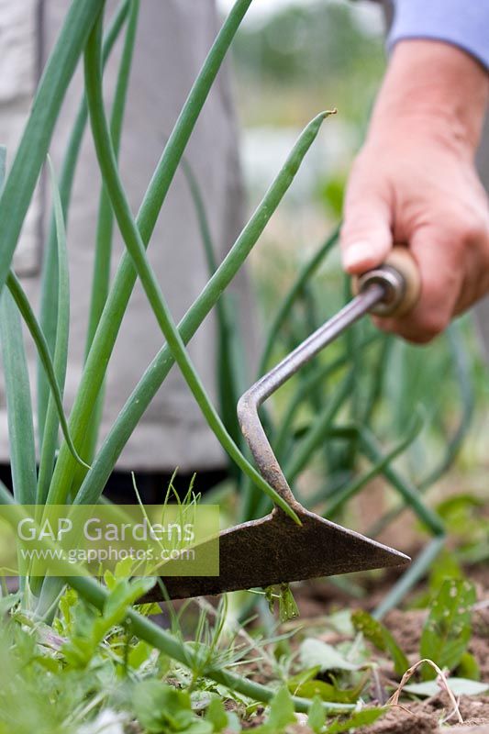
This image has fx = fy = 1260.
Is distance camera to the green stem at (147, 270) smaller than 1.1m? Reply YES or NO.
YES
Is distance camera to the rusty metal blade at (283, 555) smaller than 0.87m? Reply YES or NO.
YES
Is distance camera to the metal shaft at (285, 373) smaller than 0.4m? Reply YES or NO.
NO
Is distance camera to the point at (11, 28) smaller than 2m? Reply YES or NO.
YES
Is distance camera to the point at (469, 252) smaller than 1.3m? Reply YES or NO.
YES
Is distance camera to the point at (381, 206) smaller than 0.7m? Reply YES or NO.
NO
